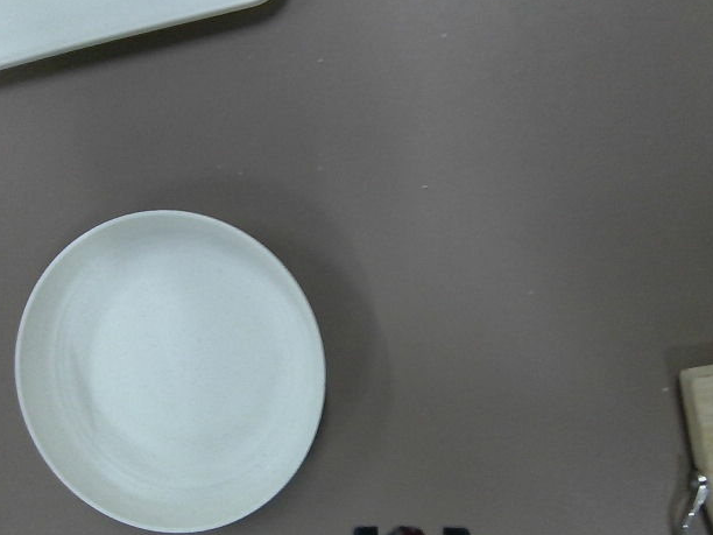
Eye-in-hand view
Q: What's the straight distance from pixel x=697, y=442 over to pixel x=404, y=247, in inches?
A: About 8.1 in.
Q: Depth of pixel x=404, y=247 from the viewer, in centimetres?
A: About 34.0 cm.
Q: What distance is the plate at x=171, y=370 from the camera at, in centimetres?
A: About 35.6 cm.
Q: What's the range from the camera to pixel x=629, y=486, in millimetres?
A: About 329 mm.
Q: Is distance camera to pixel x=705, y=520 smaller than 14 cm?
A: No.
